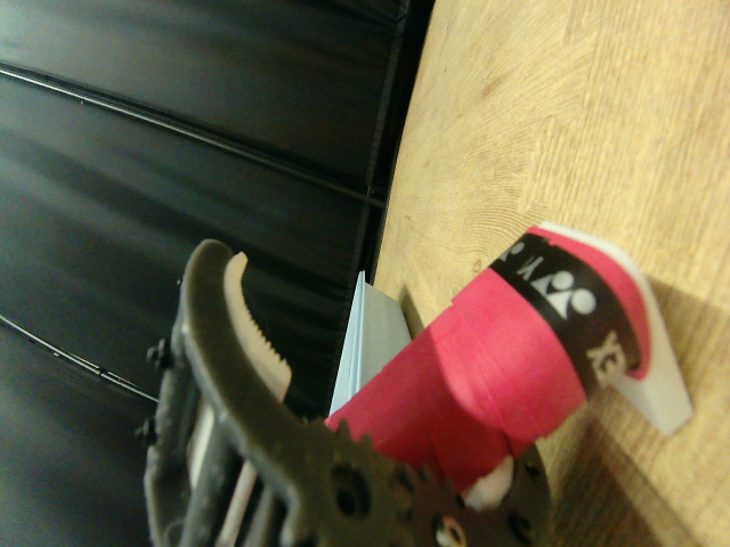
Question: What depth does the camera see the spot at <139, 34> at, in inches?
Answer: Estimated at 27.9 inches.

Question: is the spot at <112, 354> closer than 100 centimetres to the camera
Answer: Yes.

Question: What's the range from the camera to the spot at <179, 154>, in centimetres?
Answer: Around 72.1 centimetres.

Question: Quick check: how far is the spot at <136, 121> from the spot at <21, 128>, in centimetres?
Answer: About 25.8 centimetres.

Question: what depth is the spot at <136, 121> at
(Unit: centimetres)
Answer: Approximately 71.7 centimetres.

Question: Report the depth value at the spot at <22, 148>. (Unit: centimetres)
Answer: Roughly 72.2 centimetres from the viewpoint.

